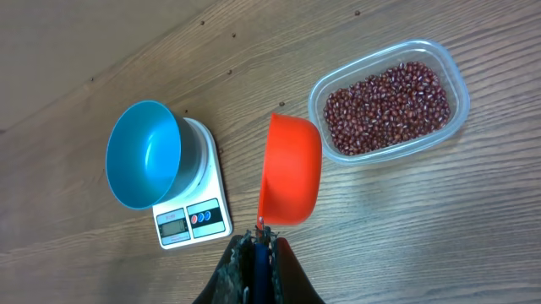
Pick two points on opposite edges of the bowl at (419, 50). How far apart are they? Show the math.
Real size ≈ 12.0 cm
Edge pixels: (369, 55), (408, 155)
Apparent size = √((408 − 369)² + (155 − 55)²) = 107 px
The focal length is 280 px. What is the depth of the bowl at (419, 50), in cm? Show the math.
Depth = focal length × real size ÷ apparent size = 280 × 12.0 ÷ 107 = 31.4 cm
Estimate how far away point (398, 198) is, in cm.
34.3
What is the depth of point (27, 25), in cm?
50.9
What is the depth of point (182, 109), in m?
0.530
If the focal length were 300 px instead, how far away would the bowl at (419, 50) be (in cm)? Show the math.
Depth = focal length × real size ÷ apparent size = 300 × 12.0 ÷ 107 = 33.6 cm
